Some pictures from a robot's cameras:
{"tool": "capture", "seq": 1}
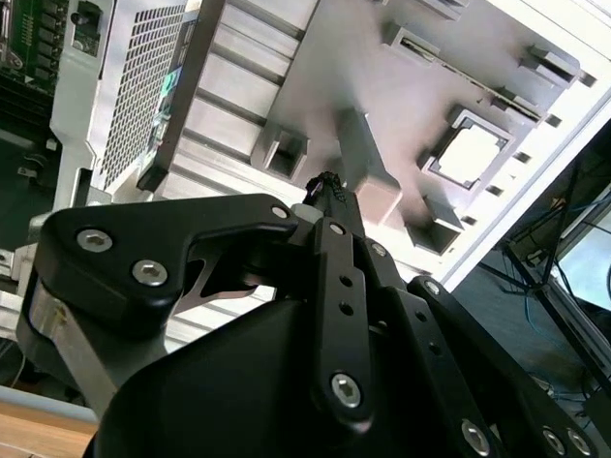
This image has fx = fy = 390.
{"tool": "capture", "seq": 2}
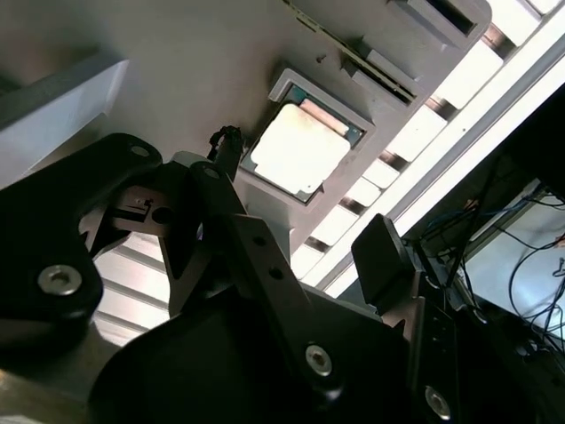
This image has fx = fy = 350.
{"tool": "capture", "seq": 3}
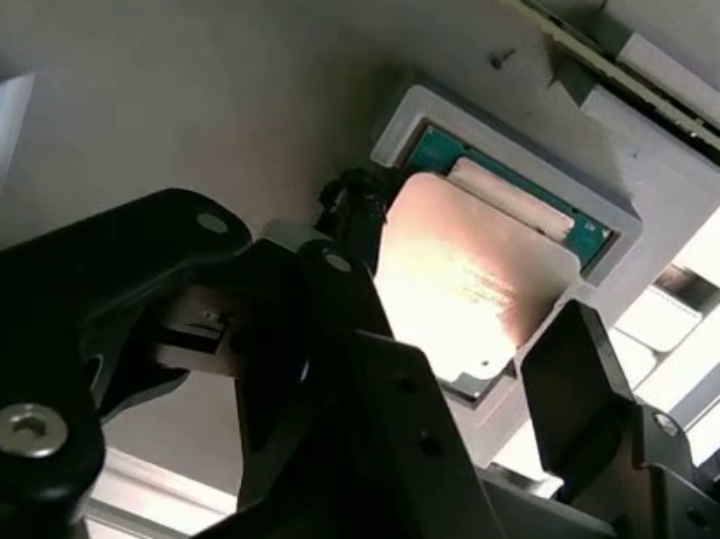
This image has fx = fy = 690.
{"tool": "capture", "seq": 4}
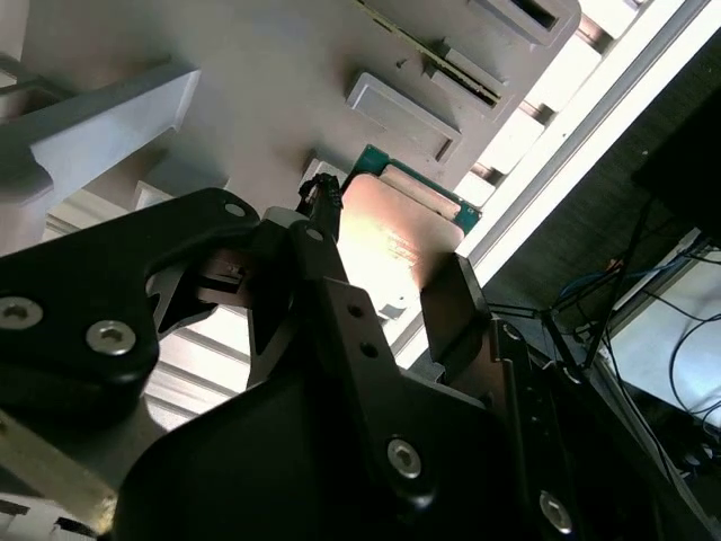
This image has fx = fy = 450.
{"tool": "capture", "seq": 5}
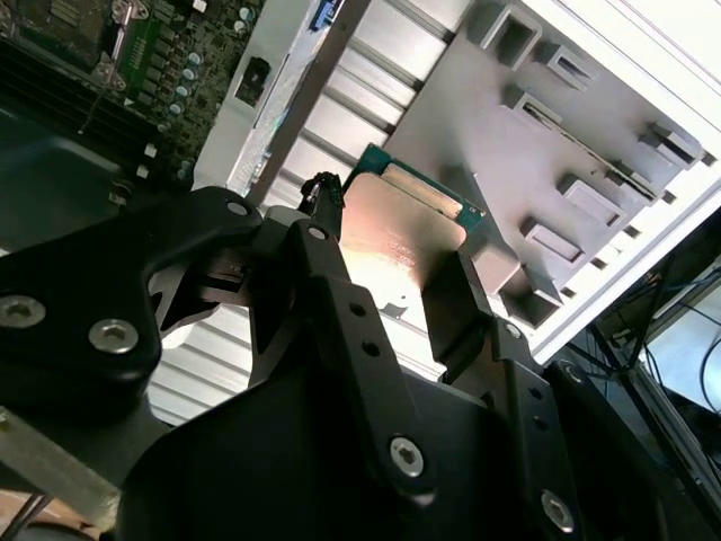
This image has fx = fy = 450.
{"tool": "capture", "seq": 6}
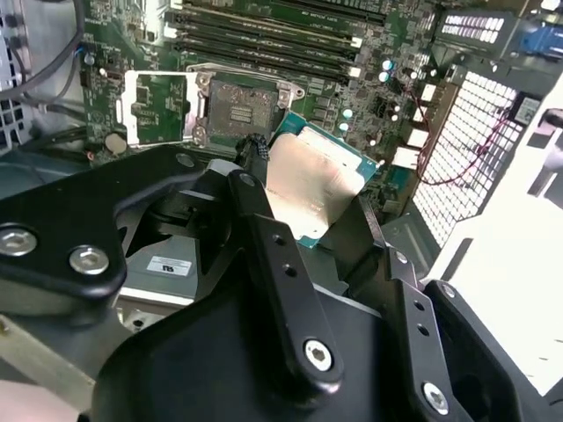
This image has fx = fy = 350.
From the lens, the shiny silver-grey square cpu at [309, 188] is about 15 cm away.
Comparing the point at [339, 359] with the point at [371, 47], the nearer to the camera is the point at [339, 359].
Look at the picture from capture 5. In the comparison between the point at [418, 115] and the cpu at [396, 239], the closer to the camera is the cpu at [396, 239].
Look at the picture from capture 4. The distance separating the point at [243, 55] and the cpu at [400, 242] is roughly 13 cm.
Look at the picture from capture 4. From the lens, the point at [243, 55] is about 21 cm away.
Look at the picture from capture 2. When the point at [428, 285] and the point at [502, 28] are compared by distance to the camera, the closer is the point at [428, 285].
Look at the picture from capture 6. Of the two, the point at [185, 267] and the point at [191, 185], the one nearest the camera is the point at [191, 185].
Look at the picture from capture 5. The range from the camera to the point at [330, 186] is 14 cm.
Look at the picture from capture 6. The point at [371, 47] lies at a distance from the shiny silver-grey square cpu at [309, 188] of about 19 cm.
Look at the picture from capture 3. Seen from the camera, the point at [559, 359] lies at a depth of 14 cm.
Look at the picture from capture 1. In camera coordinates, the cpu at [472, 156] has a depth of 34 cm.
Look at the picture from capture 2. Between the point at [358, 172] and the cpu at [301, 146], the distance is 5 cm.
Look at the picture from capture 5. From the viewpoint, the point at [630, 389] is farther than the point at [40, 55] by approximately 77 cm.
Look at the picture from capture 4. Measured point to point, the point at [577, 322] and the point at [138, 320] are 137 cm apart.
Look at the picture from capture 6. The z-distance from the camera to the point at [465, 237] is 21 cm.
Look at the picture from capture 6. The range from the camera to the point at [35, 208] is 7 cm.
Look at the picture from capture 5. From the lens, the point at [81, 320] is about 7 cm away.
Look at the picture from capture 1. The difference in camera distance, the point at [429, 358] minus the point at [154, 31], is -13 cm.
